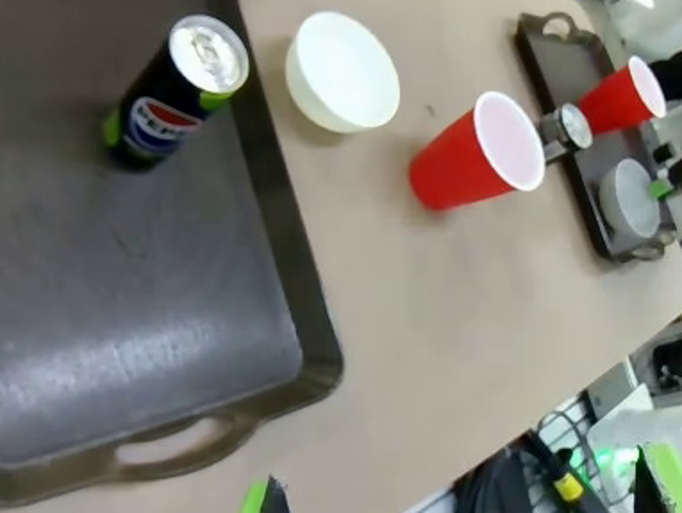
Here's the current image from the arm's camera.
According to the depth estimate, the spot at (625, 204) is 927 millimetres from the camera.
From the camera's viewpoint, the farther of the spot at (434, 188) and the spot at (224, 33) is the spot at (434, 188).
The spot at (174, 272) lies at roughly 453 millimetres from the camera.
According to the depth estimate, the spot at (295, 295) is 508 millimetres from the camera.
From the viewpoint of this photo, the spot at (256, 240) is 517 millimetres away.
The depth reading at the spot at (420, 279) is 644 millimetres.
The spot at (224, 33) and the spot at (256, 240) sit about 182 millimetres from each other.
